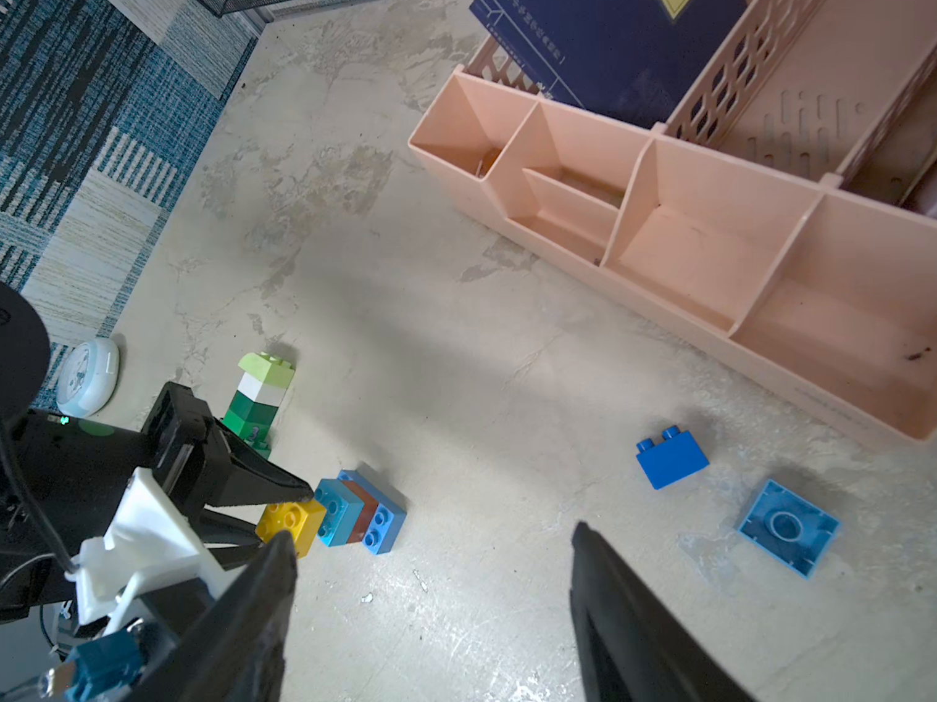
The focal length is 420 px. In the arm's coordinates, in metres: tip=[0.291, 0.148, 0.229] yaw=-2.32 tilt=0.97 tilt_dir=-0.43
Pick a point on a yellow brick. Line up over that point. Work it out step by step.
Yellow brick: at (307, 523)
Going straight down, the gripper lands at: (574, 548)
Offset right in the picture: about -0.144 m
Offset up in the picture: about 0.012 m
Picture right, in the arm's axes = (cos(yaw), sin(yaw)) = (cos(-2.32), sin(-2.32)) = (-0.681, -0.732)
Picture up, in the arm's axes = (-sin(yaw), cos(yaw)) = (0.732, -0.681)
Move = offset right * picture right + offset up * picture up = -0.144 * (-0.681, -0.732) + 0.012 * (0.732, -0.681) = (0.107, 0.097) m
Goal = tip + move = (0.291, 0.148) + (0.107, 0.097) = (0.398, 0.245) m
Distance to move = sqrt(0.107^2 + 0.097^2) = 0.144 m
Lined up to begin with (within 0.02 m)? 0.144 >= 0.02, so no
